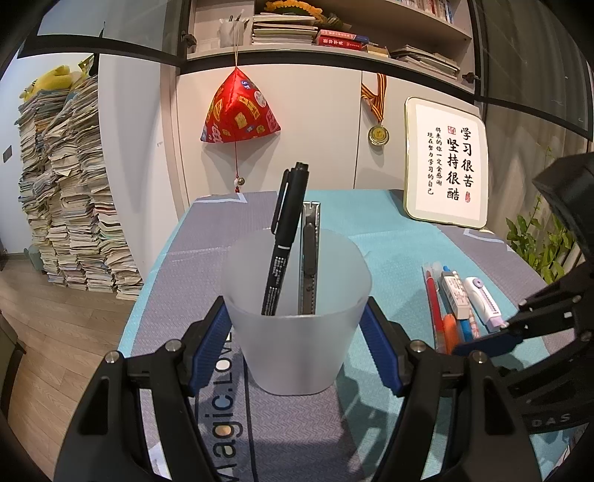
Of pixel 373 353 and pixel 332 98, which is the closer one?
pixel 373 353

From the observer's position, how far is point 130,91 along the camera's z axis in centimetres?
37.4

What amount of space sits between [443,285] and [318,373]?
176 mm

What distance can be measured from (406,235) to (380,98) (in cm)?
45.8

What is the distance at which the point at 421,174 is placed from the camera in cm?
34.8

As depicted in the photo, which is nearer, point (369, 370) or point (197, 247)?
point (369, 370)

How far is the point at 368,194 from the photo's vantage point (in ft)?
1.492

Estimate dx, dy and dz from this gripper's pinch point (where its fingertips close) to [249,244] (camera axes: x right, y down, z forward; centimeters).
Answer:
(-2.8, -3.3, 0.1)

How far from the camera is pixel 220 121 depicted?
41.4cm

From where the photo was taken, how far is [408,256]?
0.272m

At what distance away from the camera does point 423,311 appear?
19.4 centimetres

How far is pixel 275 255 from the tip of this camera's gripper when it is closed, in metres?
0.030

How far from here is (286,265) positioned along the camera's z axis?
13.2 centimetres

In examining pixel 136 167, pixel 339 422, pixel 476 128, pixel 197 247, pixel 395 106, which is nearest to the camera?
pixel 339 422

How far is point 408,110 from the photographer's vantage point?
13.17 inches

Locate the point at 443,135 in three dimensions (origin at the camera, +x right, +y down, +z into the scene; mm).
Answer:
(274, -202, 330)

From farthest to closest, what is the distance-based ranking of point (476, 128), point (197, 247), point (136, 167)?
point (136, 167), point (476, 128), point (197, 247)

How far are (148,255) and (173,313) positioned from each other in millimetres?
615

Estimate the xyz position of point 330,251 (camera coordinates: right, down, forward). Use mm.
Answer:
(19, 6, 132)

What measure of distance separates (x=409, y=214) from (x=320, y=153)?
0.352m

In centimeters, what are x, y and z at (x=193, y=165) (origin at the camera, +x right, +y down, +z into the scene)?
(-30.5, -22.4, 58.5)

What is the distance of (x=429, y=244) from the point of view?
296 millimetres

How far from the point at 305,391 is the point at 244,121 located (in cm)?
48.5

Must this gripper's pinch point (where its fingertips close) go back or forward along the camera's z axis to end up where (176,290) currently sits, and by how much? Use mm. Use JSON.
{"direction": "forward", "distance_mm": 79}

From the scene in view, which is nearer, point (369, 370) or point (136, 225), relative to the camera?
point (369, 370)

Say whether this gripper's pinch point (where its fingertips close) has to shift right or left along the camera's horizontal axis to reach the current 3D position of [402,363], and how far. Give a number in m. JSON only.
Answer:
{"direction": "right", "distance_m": 0.038}

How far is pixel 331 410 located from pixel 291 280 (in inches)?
3.74
